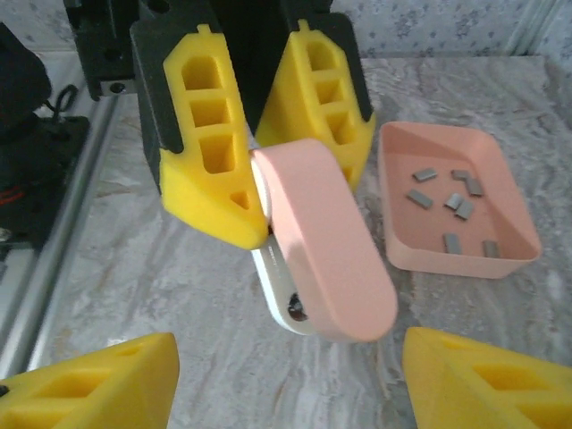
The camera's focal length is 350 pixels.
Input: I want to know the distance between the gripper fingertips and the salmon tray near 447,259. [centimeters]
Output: approximately 24.7 cm
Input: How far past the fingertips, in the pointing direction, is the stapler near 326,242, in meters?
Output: approximately 0.013 m
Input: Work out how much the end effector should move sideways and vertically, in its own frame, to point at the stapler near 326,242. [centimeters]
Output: right 1.0 cm, then up 2.4 cm
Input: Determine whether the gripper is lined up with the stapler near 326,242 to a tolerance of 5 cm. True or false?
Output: true
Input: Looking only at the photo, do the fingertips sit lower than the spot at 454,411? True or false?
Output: false
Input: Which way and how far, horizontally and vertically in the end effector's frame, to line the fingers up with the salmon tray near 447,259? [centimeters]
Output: right 13.7 cm, then down 9.0 cm
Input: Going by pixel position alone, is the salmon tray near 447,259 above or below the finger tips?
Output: above
